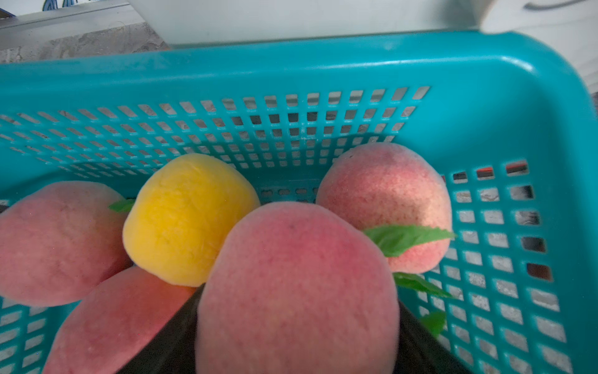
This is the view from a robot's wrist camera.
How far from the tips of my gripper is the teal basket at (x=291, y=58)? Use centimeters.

9.6 cm

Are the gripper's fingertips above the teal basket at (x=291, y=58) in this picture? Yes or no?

no

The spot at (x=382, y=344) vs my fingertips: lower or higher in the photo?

lower

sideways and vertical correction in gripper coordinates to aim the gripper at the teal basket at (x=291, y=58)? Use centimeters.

0.1 cm to the left; 9.0 cm up

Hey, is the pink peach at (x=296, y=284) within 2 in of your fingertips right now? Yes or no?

yes

